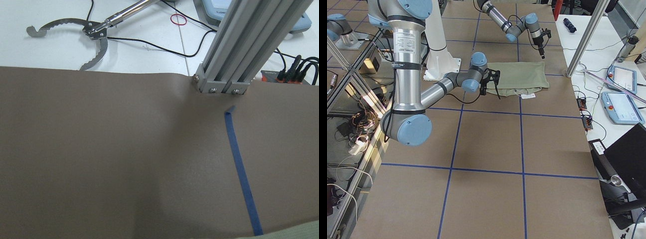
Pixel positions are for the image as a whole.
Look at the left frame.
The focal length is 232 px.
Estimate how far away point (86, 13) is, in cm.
53.5
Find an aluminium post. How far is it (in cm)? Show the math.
Pixel: (239, 49)
Endpoints: (222, 20), (270, 56)
Apparent size = √((270 - 222)² + (56 - 20)²) = 60 px
Real size ≈ 6.9 cm
Depth = focal length × real size / apparent size = 232 × 6.9 / 60 = 26.7 cm
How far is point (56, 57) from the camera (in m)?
0.445
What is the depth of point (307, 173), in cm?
27.8
